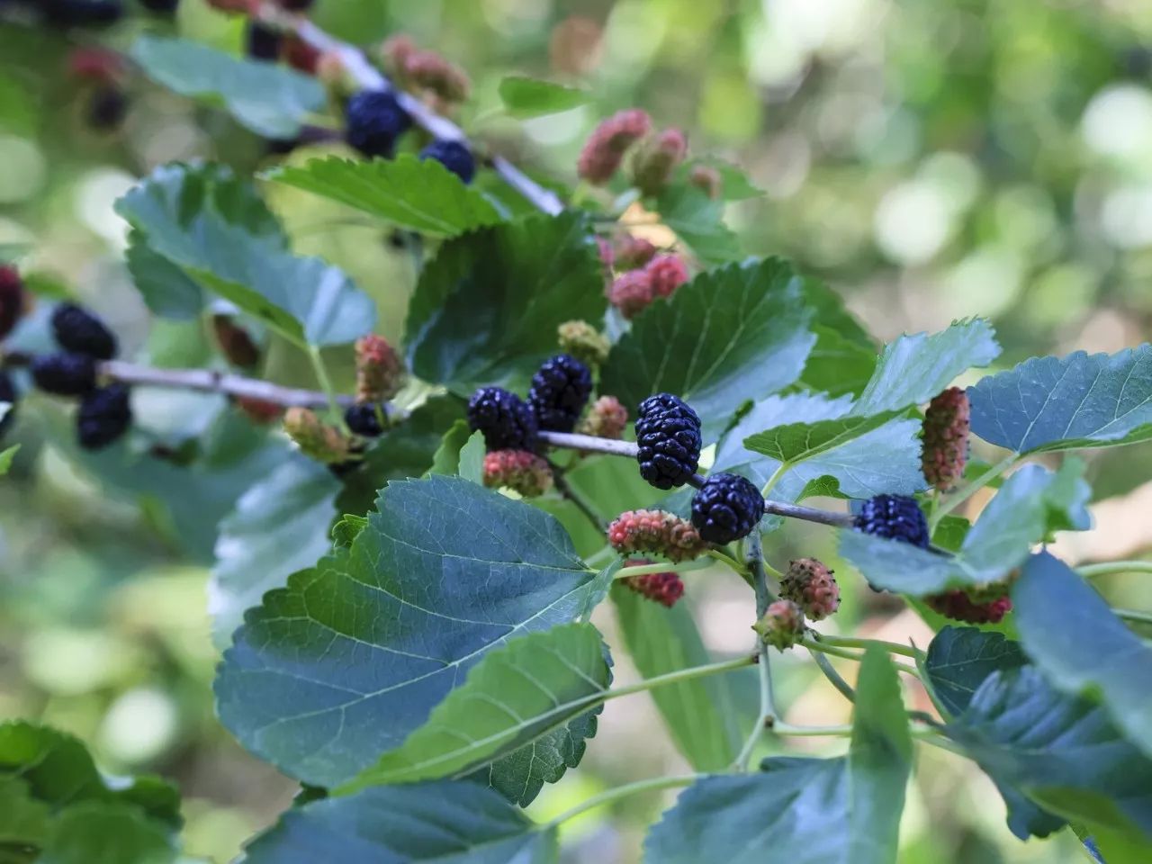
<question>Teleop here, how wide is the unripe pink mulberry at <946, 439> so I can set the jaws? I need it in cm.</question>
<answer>0.9 cm.</answer>
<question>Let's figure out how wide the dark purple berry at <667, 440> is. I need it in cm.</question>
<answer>1.3 cm.</answer>
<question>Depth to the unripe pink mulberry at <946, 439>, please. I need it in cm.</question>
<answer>30.2 cm.</answer>
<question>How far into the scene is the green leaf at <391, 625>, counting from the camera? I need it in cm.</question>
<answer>29.8 cm.</answer>
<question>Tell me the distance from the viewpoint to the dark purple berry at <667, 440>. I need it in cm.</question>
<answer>31.0 cm.</answer>
